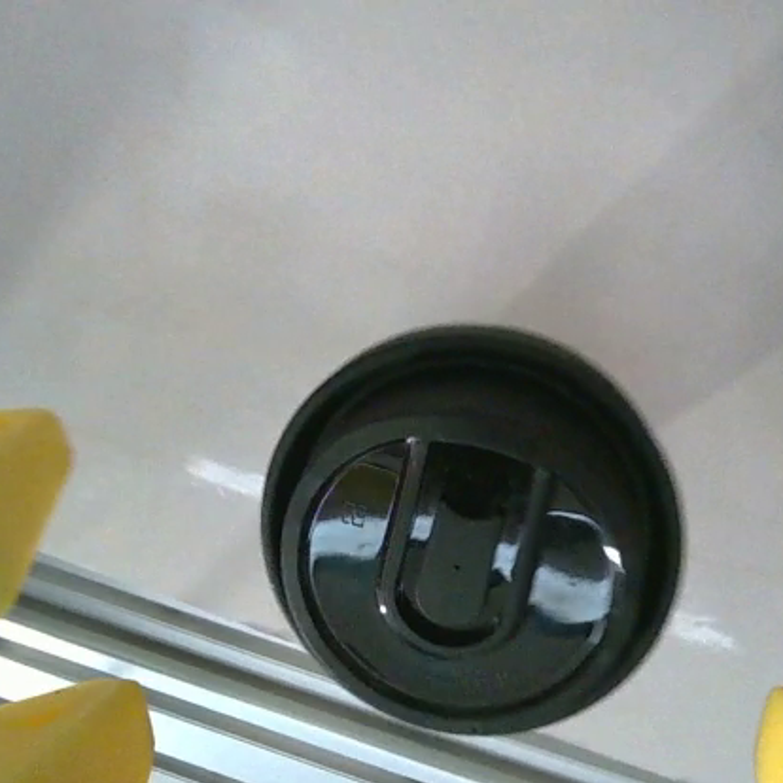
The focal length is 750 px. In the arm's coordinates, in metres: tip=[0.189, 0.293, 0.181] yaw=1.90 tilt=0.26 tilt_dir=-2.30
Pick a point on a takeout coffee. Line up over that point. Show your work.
Takeout coffee: at (471, 526)
Where the gripper would land: (486, 572)
Offset right in the picture: about -0.003 m
Offset up in the picture: about 0.010 m
Picture right, in the arm's axes = (cos(yaw), sin(yaw)) = (cos(1.90), sin(1.90)) = (-0.323, 0.946)
Picture up, in the arm's axes = (-sin(yaw), cos(yaw)) = (-0.946, -0.323)
Move = offset right * picture right + offset up * picture up = -0.003 * (-0.323, 0.946) + 0.010 * (-0.946, -0.323) = (-0.008, -0.006) m
New position = tip + move = (0.189, 0.293) + (-0.008, -0.006) = (0.181, 0.287) m
Distance to move = sqrt((-0.008)^2 + (-0.006)^2) = 0.010 m
Already lined up (within 0.02 m)? 0.010 < 0.02, so yes
